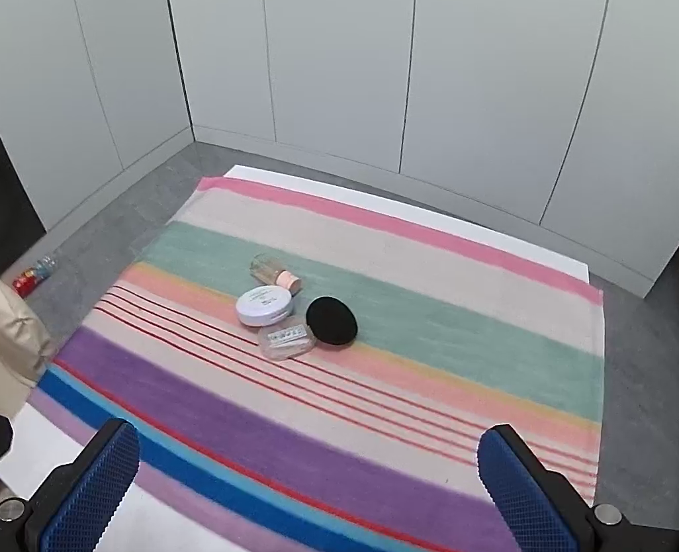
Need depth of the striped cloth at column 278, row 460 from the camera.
31.1 centimeters
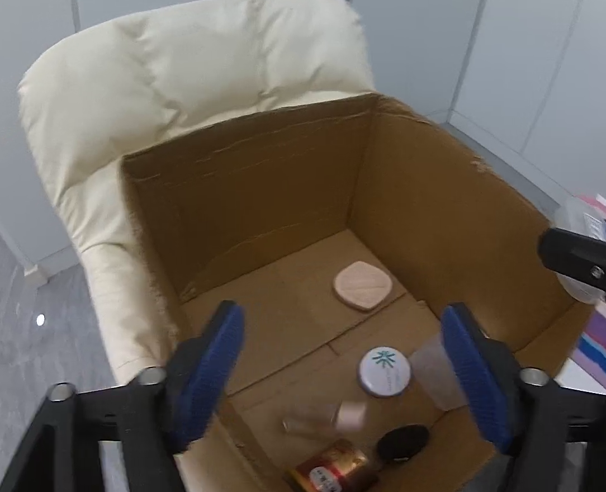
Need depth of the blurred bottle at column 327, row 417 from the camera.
32.8 centimeters
